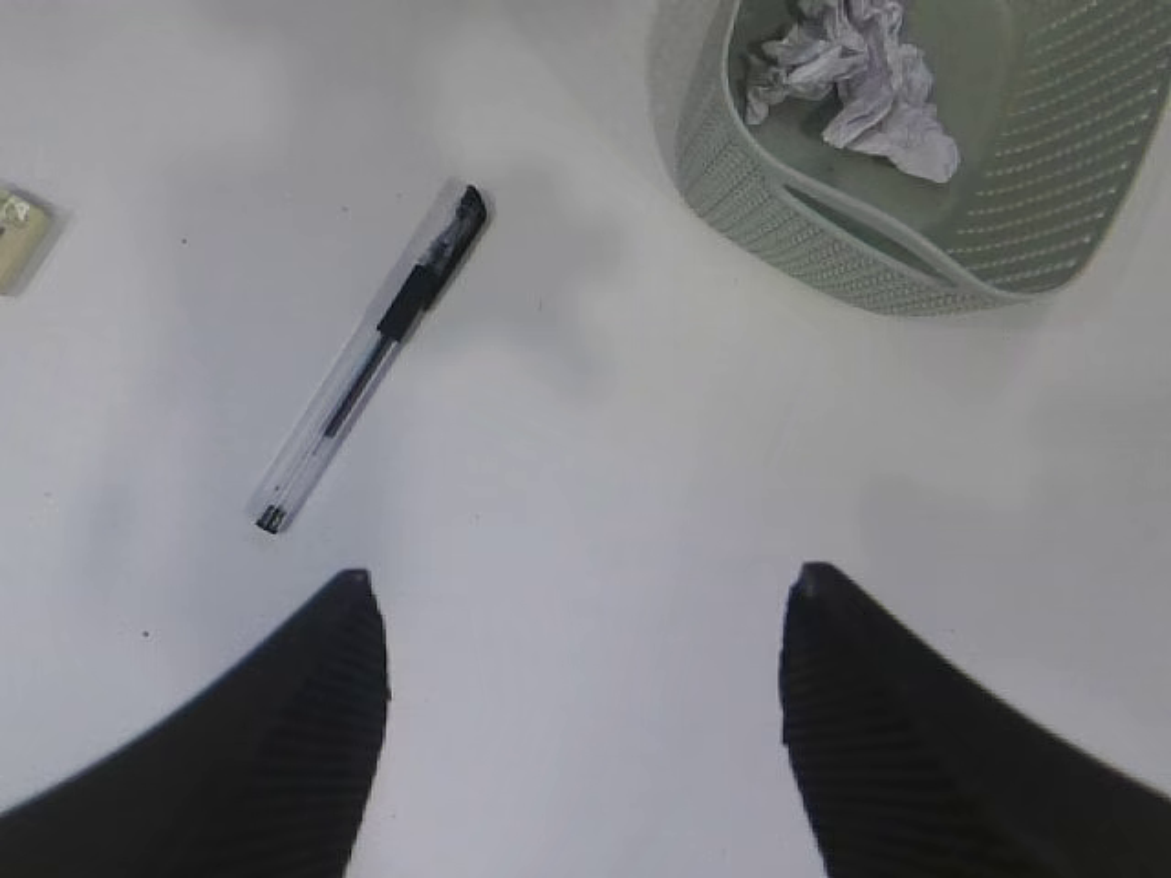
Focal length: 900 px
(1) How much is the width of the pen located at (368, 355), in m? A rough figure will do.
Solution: 0.02 m.
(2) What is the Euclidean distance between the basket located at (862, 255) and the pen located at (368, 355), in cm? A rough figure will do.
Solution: 18 cm.
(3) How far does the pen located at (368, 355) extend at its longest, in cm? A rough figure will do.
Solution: 15 cm.
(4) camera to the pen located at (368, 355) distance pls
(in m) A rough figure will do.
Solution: 0.34 m.
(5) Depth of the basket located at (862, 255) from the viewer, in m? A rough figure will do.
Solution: 0.31 m.
